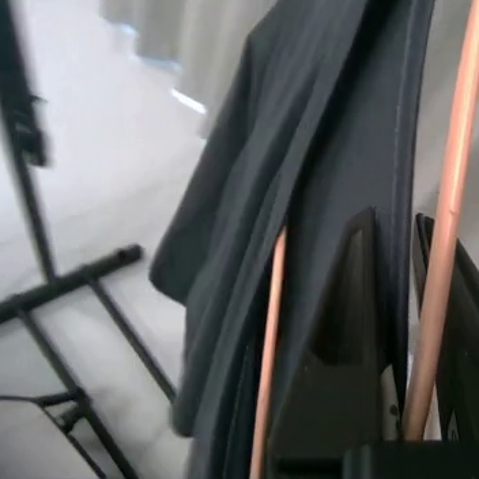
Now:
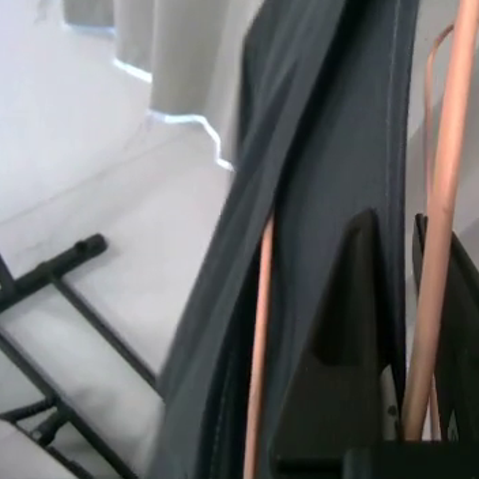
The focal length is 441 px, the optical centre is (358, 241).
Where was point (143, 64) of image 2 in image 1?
[197, 96]
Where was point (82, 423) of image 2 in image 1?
[97, 422]
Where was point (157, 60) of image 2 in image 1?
[214, 95]
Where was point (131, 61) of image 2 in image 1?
[187, 93]
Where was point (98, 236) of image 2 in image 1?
[136, 246]
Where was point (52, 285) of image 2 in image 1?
[88, 286]
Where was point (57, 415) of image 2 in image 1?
[77, 409]
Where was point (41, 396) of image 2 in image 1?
[64, 389]
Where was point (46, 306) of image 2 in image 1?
[81, 306]
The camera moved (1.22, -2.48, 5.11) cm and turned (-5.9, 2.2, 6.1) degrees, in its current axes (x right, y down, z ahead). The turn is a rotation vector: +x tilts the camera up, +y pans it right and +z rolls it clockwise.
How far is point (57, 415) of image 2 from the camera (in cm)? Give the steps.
Same point in image 1: (77, 409)
Lens distortion: small
Without the rotation = (77, 409) rotated by (5.9, -2.2, -6.1) degrees = (81, 391)
Parallax in x = 81 − 57 = 24 px
Pixels from centre = 81 − 358 = -277 px
Depth = (focal length × move right − pixels from centre × move ahead) ÷ parallax = (441 × 1.22 − (-277) × 5.11) ÷ 24 = (538.02 − (-1415.47)) ÷ 24 = 1953.49 ÷ 24 = 81.4 cm
